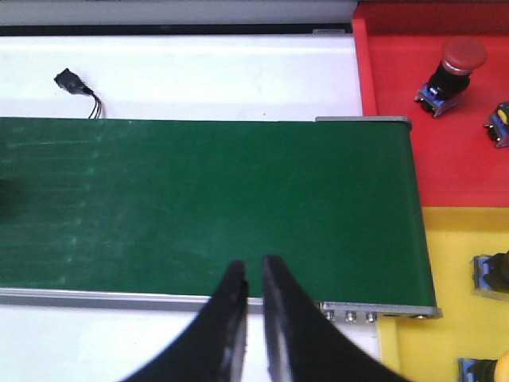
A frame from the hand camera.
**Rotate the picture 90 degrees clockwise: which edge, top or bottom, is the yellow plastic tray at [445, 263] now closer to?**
bottom

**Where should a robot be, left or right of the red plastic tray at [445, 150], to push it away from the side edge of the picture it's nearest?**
right

